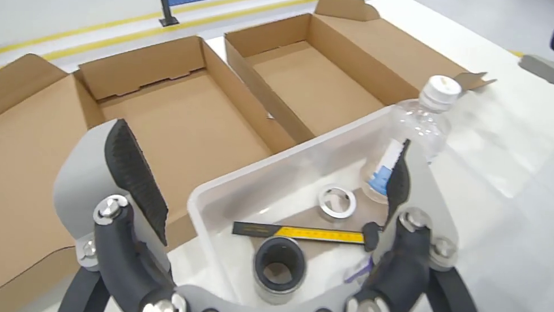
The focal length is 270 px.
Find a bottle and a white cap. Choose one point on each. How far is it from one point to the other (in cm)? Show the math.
Bottle: at (420, 121), depth ≈ 28.1 cm
White cap: at (440, 92), depth ≈ 24.8 cm
Offset across the image ≈ 2.6 cm
Depth offset = 28.1 − 24.8 = 3.3 cm
Straight-line distance = √(offset across the image² + depth offset²) = √(2.6² + 3.3²) = 4.2 cm
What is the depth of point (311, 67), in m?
0.565
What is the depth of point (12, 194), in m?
0.299
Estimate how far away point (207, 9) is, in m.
2.486
